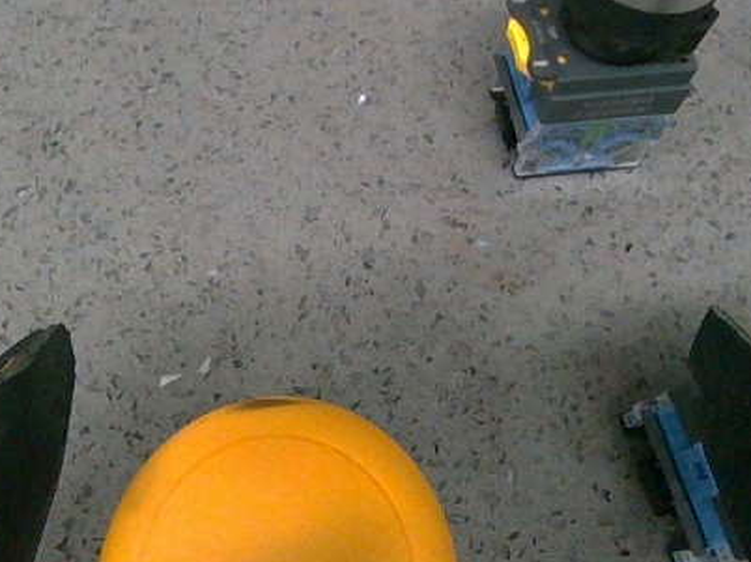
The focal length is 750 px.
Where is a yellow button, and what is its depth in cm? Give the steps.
Pixel: (283, 512)
Opposite edges: (118, 510), (441, 510)
Size in pixels = 441 − 118 = 323 px
Real size ≈ 3.5 cm
Depth = focal length × real size / size in pixels = 750 × 3.5 / 323 = 8.1 cm
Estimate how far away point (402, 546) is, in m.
0.077
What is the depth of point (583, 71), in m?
0.155
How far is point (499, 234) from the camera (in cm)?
17.9
